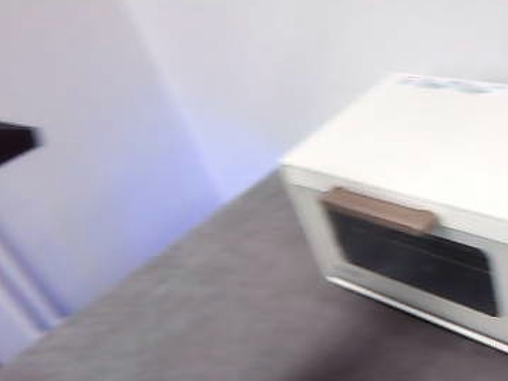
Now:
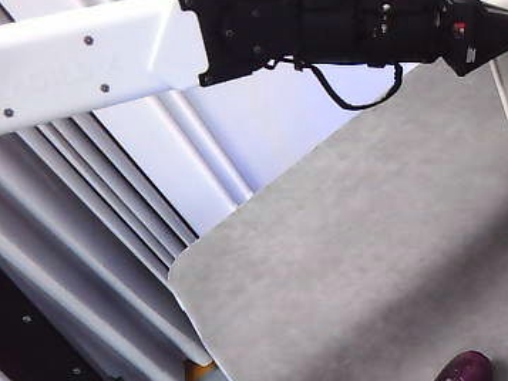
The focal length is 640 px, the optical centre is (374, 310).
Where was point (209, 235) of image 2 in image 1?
[14, 362]
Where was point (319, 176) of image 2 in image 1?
[137, 301]
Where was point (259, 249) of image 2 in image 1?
[72, 376]
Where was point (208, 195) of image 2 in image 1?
[10, 322]
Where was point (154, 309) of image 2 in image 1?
out of view
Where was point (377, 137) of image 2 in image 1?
[197, 263]
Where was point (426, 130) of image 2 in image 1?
[243, 256]
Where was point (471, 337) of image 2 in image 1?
out of view
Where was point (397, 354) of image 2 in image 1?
out of view
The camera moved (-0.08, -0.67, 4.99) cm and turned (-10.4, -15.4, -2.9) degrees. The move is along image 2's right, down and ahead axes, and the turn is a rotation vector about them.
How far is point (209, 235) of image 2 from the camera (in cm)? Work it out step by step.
In image 1: (14, 362)
Lens distortion: small
Corrected for the turn = (14, 362) rotated by (10.4, 15.4, 2.9) degrees = (215, 233)
Shift in x = 215 - 209 = 6 px, too small to triangulate
Depth ≈ 93.0 cm
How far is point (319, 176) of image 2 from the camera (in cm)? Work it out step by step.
In image 1: (137, 301)
Lens distortion: small
Corrected for the turn = (137, 301) rotated by (10.4, 15.4, 2.9) degrees = (320, 179)
Shift in y = 179 - 176 = 3 px, too small to triangulate
Depth ≈ 90.9 cm
